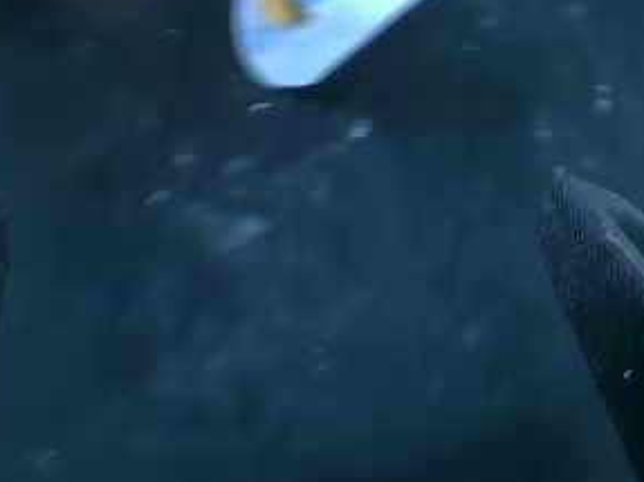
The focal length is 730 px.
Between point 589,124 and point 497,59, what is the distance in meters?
0.045

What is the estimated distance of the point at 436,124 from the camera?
10.86 inches

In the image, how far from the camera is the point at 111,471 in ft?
0.772

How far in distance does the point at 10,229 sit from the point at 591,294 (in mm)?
185

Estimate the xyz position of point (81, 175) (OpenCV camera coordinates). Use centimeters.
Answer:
(-8.1, -2.2, 23.7)

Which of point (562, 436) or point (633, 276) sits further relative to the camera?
point (562, 436)

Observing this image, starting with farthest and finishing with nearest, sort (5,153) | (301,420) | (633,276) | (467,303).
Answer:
(467,303) → (301,420) → (5,153) → (633,276)

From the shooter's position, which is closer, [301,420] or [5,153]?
[5,153]

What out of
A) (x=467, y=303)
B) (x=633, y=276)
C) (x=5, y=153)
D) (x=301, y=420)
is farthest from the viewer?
(x=467, y=303)

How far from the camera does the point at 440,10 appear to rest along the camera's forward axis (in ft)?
0.912

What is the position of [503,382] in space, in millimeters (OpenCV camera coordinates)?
(65, 52, 279)

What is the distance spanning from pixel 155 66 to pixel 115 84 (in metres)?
0.016

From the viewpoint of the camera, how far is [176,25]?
0.817 feet

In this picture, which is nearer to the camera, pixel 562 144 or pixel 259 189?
pixel 259 189

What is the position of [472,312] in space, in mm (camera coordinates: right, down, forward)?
(54, 26, 277)

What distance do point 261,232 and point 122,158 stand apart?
2.16 inches

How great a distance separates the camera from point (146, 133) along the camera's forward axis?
0.244 metres

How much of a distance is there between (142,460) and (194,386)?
0.030 meters

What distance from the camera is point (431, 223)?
0.274 meters

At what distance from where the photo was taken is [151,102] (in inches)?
9.66

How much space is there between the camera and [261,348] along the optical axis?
253 mm

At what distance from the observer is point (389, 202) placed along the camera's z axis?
10.59 inches

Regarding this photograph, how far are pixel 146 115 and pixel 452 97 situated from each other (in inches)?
4.46
